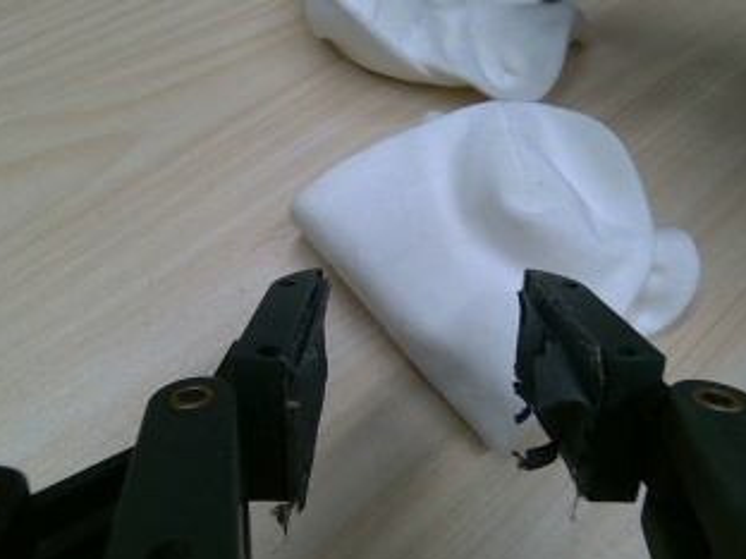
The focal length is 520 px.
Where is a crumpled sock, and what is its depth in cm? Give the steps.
Pixel: (448, 41)
Edges: (340, 51), (565, 51)
Span in the image = 565 - 340 = 225 px
True span ≈ 8.1 cm
Depth = focal length · true span / span in the image = 520 · 8.1 / 225 = 18.7 cm
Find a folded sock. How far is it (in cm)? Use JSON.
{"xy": [496, 225], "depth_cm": 13.7}
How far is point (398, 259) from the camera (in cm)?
13.2
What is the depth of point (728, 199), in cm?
17.1
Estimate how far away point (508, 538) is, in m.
0.117
